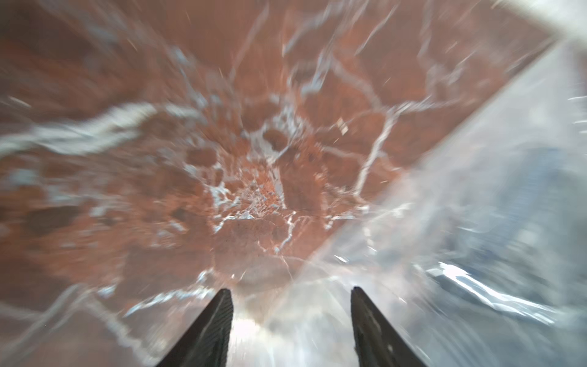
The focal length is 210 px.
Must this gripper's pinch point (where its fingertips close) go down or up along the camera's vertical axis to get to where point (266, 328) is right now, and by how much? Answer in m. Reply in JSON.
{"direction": "down", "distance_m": 0.060}

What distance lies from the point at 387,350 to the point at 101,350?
0.578 feet

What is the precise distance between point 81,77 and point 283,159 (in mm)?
129

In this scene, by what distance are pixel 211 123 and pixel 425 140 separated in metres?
0.197

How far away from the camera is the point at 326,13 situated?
0.530 feet

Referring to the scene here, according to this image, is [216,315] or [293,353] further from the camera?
[293,353]

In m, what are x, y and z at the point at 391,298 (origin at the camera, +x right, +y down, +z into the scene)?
(0.098, 0.108, 0.204)

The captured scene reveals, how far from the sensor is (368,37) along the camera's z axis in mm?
175

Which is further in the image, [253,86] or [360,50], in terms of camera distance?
[360,50]

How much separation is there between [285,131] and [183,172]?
7.7 centimetres

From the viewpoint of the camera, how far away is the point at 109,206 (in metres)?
0.128

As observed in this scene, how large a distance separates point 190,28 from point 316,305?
0.218 m

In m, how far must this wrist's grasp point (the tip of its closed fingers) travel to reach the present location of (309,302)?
0.094

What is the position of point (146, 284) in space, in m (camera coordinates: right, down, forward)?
(-0.098, 0.064, 0.137)

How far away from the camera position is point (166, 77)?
132 mm

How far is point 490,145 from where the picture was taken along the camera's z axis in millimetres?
232

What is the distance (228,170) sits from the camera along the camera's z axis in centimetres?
14.8

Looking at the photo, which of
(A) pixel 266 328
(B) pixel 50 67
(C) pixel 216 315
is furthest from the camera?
(A) pixel 266 328

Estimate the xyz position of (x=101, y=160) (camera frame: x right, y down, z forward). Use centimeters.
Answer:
(-11.7, -1.2, 12.5)

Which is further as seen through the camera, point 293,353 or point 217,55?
point 293,353

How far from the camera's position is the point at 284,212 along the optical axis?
0.163 m

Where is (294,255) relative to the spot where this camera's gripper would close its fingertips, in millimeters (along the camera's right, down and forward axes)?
(2, 6, 74)

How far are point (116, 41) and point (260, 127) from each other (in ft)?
0.316

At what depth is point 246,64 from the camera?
0.480ft

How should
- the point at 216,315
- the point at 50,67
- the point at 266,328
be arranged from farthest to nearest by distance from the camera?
the point at 266,328 → the point at 50,67 → the point at 216,315

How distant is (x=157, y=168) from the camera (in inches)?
5.28

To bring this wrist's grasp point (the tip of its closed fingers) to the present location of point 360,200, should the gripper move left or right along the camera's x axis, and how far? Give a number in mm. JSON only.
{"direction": "right", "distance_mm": 61}
